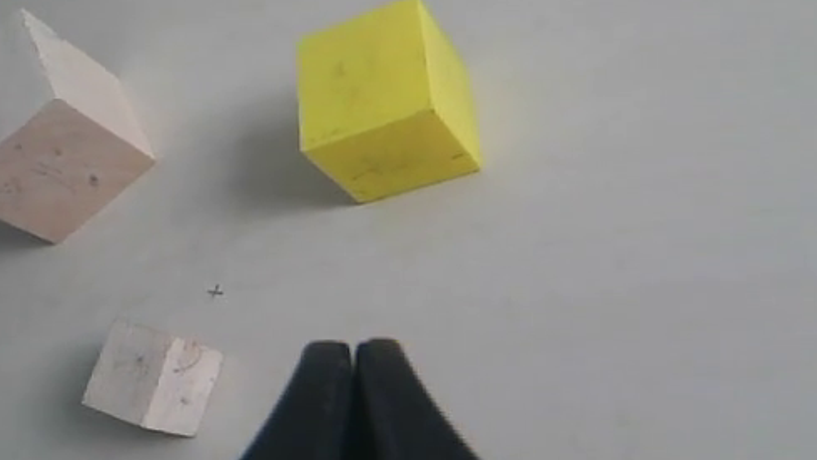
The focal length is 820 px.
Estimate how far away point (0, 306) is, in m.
0.483
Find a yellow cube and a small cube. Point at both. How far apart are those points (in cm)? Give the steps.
Yellow cube: at (385, 96), depth ≈ 33.7 cm
Small cube: at (154, 380), depth ≈ 35.7 cm
Gap across the image ≈ 15.6 cm
Depth gap = 35.7 − 33.7 = 2.0 cm
Total distance = √(gap across the image² + depth gap²) = √(15.6² + 2.0²) = 15.7 cm
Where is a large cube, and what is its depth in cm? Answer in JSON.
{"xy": [35, 134], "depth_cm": 41.4}
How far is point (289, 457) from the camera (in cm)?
8.4
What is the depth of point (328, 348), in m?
0.112
